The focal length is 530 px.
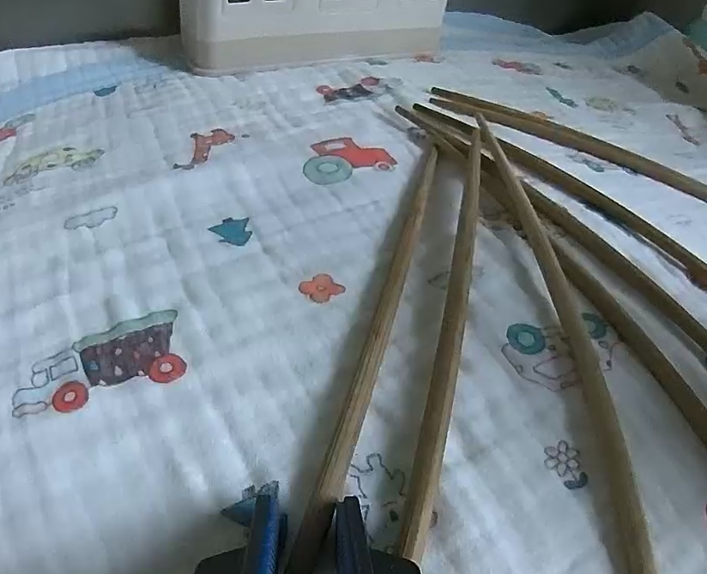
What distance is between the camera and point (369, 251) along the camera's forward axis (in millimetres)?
193

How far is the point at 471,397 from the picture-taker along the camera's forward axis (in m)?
0.152

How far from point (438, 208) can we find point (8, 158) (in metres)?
0.214

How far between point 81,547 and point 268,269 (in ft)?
0.356

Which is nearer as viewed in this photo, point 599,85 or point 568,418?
point 568,418

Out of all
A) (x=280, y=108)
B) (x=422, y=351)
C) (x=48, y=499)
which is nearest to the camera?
(x=48, y=499)

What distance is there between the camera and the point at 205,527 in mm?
114

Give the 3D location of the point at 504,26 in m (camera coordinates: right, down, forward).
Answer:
(0.157, -0.273, 0.483)

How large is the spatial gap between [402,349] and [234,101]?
0.621ft

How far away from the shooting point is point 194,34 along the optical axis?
0.981 feet

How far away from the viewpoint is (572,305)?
17.6 cm

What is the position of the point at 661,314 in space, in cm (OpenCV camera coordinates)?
(12.6, 0.6, 19.2)

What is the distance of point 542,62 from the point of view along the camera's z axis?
42.0cm

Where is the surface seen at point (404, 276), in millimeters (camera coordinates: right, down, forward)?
(18, -4, 183)

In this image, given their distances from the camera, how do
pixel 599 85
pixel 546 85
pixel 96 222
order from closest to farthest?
pixel 96 222
pixel 546 85
pixel 599 85

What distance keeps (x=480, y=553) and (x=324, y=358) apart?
0.072m

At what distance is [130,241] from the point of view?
0.185 metres

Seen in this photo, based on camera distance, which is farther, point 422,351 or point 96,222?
point 96,222

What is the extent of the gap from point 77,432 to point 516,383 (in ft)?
0.429

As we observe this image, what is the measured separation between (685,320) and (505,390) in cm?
9.6

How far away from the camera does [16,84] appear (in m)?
0.277

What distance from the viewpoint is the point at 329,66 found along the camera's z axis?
328mm

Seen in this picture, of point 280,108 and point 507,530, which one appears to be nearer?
point 507,530
